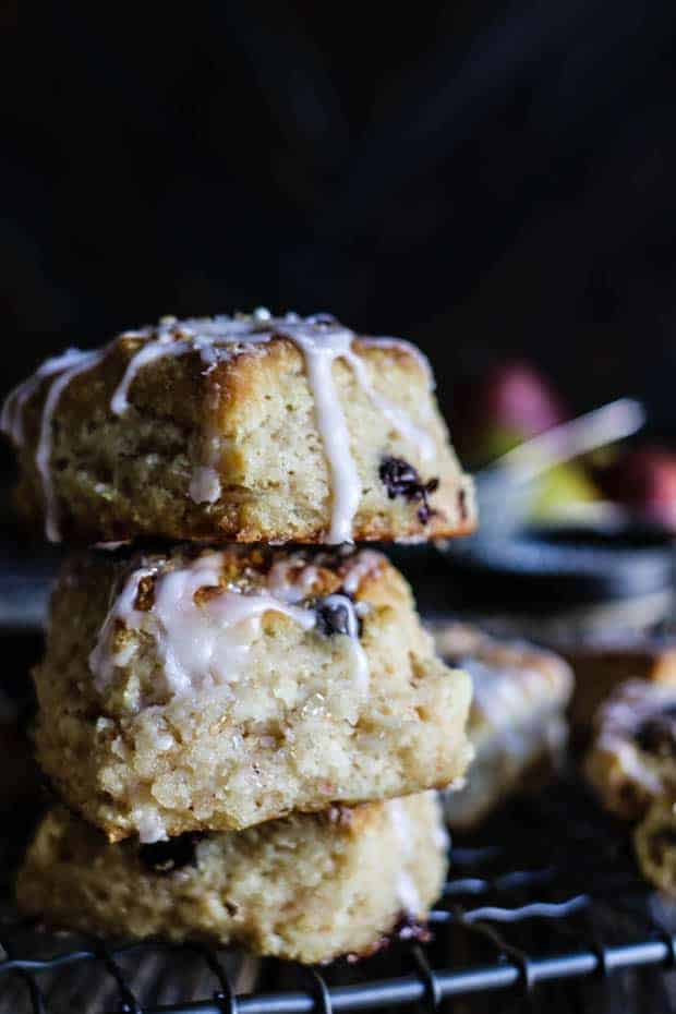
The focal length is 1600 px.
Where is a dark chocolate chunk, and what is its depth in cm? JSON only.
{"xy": [408, 485], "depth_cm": 26.7}
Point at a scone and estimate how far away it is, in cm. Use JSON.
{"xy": [241, 687], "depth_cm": 25.3}
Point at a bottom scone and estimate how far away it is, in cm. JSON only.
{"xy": [246, 881], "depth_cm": 26.3}
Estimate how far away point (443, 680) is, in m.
0.27
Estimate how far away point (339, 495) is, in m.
0.26
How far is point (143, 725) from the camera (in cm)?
24.8
